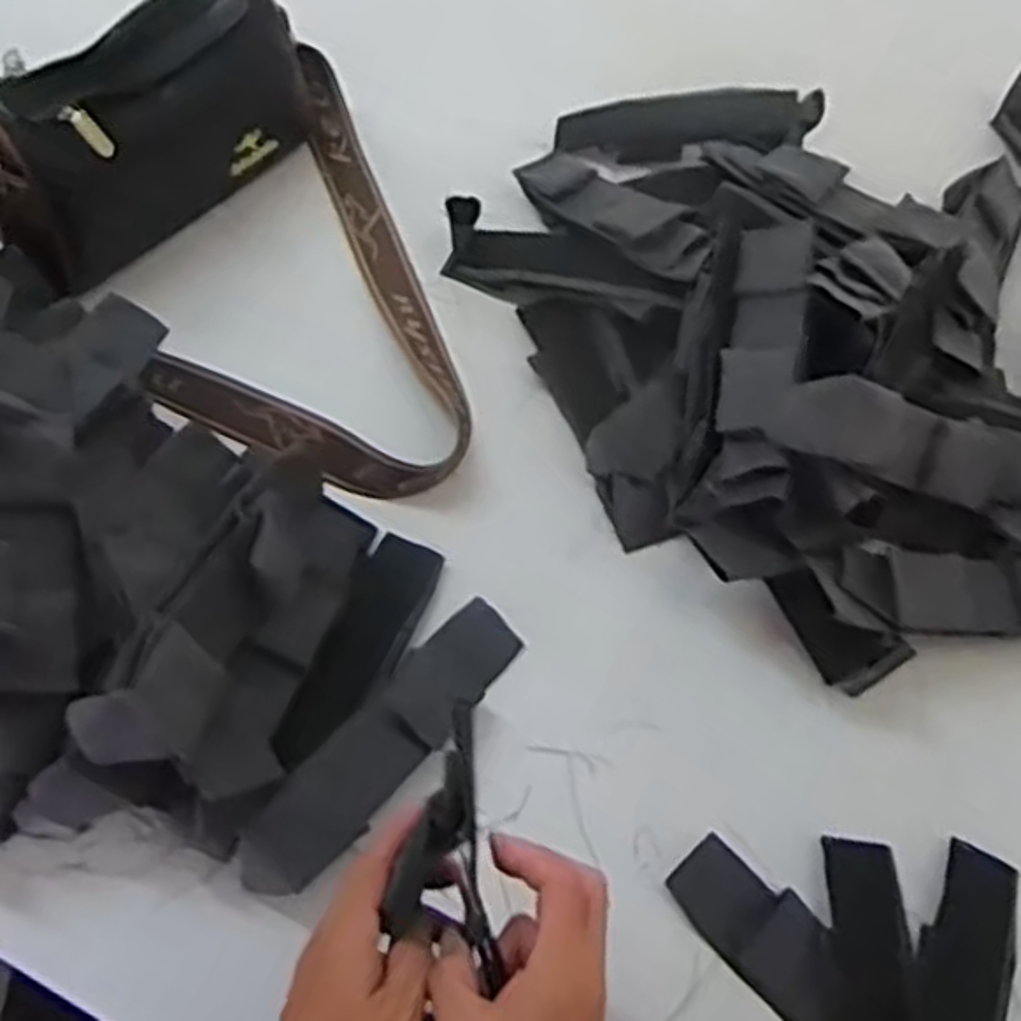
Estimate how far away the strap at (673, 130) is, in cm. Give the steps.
Edges: (554, 141), (824, 109)
Real size: about 20.4 cm
Size in pixels = sqrt((824 - 554)^2 + (141 - 109)^2) = 272 px
Focal length: about 1060 px
Distance from the camera = focal length * real size / size in pixels = 1060 * 20.4 / 272 = 79.5 cm
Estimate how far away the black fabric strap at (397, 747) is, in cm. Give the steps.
Edges: (504, 621), (243, 886)
Real size: about 20.3 cm
Size in pixels = sqrt((504 - 243)^2 + (886 - 621)^2) = 372 px
Distance from the camera = focal length * real size / size in pixels = 1060 * 20.3 / 372 = 57.8 cm
